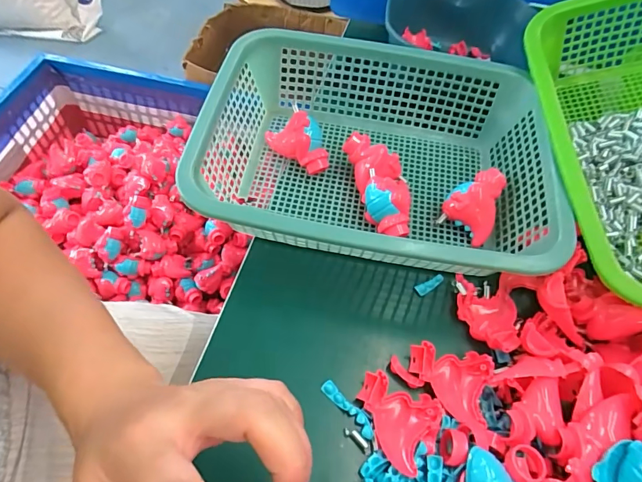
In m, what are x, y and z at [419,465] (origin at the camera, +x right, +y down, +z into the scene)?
(0.074, 0.170, 0.319)

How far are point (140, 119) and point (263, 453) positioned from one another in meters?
1.114

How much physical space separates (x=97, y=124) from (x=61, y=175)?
306mm

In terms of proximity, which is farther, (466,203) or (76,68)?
(76,68)

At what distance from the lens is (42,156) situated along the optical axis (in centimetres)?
105.0

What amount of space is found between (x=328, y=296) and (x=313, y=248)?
5.0cm

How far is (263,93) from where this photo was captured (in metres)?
0.515

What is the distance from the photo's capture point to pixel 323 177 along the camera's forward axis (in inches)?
19.39

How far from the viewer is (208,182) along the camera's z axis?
40.4 cm

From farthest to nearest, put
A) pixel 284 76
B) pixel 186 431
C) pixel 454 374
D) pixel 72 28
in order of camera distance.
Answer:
pixel 72 28 > pixel 284 76 > pixel 454 374 > pixel 186 431

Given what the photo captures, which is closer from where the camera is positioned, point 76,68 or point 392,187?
point 392,187

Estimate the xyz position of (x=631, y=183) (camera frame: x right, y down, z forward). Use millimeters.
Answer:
(325, -60, 442)

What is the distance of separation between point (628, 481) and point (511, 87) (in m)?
0.389

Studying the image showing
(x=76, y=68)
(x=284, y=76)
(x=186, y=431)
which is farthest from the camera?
(x=76, y=68)

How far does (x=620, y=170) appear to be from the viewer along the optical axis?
0.449 m

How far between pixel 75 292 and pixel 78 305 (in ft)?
0.043

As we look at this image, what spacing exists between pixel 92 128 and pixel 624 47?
3.908ft

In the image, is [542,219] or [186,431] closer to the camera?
[186,431]

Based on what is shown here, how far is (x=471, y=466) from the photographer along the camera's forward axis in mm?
303

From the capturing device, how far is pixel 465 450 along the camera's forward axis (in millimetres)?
315

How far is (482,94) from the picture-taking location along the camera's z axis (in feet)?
1.618

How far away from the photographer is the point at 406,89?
1.659 feet

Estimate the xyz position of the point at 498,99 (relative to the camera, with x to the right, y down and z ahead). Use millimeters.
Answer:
(207, -164, 491)
